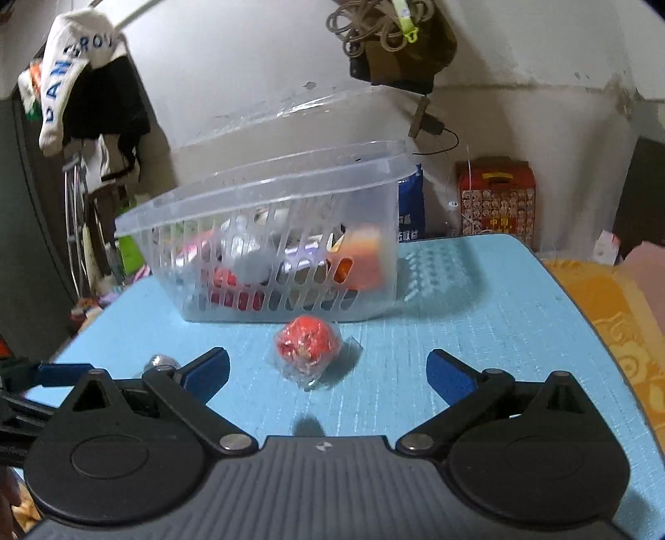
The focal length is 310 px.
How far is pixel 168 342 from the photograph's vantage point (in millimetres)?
279

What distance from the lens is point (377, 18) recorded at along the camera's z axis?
1.743 feet

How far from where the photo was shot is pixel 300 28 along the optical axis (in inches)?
29.53

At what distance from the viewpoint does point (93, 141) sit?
1086 mm

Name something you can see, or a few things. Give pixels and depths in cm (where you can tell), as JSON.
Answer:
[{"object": "blue bag", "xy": [411, 207], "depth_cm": 82.8}, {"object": "clear slotted plastic basket", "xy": [266, 182]}, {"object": "light-blue table", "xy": [477, 315], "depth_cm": 22.7}, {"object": "red box", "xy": [496, 195], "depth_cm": 83.7}, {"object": "orange blanket", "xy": [614, 315]}]

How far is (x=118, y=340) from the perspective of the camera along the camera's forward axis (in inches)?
11.83

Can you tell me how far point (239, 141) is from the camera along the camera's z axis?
98.4 cm

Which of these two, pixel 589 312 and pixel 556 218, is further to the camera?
pixel 556 218

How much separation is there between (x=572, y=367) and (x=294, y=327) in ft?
0.645

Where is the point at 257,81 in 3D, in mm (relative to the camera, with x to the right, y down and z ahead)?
(-241, -654, 867)

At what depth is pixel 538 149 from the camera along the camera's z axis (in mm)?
769

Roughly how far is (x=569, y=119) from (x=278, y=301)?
1.067 meters

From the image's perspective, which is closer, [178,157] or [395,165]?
[395,165]

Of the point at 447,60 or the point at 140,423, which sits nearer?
the point at 140,423

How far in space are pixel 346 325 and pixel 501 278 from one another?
15.3cm

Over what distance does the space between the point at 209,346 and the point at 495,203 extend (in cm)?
90.9

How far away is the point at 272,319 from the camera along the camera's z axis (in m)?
0.273

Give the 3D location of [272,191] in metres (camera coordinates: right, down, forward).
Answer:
(-0.036, -0.055, 0.191)
